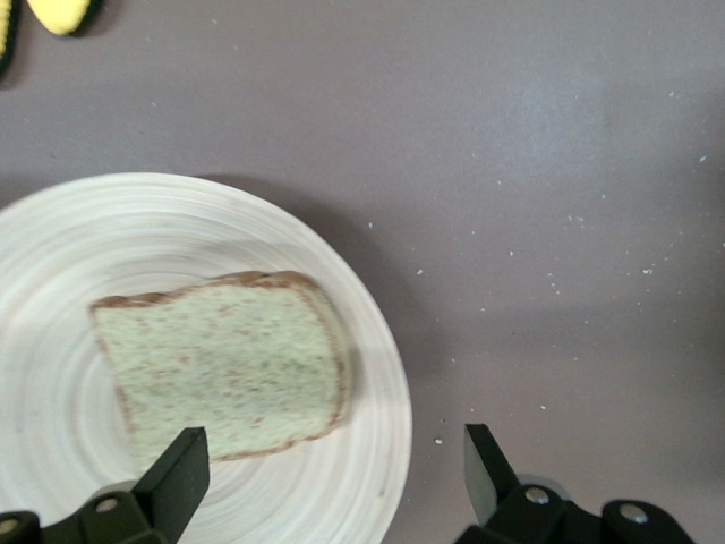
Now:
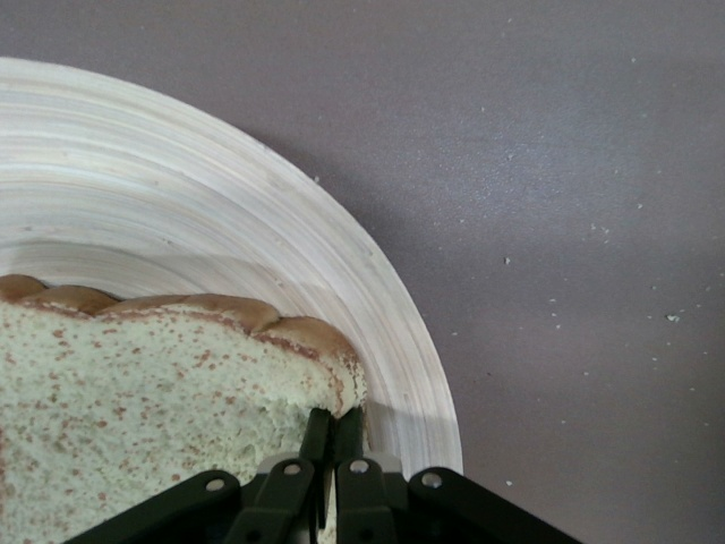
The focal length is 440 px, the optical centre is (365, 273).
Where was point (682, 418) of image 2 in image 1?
[671, 343]
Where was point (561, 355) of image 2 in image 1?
[564, 311]
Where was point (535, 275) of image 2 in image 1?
[533, 260]
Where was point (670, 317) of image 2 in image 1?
[645, 271]
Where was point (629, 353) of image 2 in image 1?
[617, 302]
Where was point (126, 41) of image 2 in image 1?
[239, 165]
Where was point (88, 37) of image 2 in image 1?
[218, 168]
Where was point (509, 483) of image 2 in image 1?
[543, 407]
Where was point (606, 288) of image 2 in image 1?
[590, 259]
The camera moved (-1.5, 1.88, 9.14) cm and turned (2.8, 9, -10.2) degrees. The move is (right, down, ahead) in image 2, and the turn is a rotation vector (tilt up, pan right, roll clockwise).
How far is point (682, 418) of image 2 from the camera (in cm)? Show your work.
Match in image 1: (671, 343)
Lens distortion: small
Corrected for the turn = (671, 343) rotated by (-2.8, -9, 10.2) degrees = (564, 402)
Shift in x = 564 - 682 = -118 px
Pixels from centre = 564 - 365 = 199 px
Depth = (focal length * move right - pixels from centre * move ahead) / shift = (440 * (-1.5) - 199 * 9.14) / (-118) = (-660 - 1818.86) / (-118) = -2478.86 / (-118) = 21.0 cm
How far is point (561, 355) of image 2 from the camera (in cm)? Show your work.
Match in image 1: (564, 311)
Lens distortion: small
Corrected for the turn = (564, 311) rotated by (-2.8, -9, 10.2) degrees = (476, 357)
Shift in x = 476 - 561 = -85 px
Pixels from centre = 476 - 365 = 111 px
Depth = (focal length * move right - pixels from centre * move ahead) / shift = (440 * (-1.5) - 111 * 9.14) / (-85) = (-660 - 1014.54) / (-85) = -1674.54 / (-85) = 19.7 cm
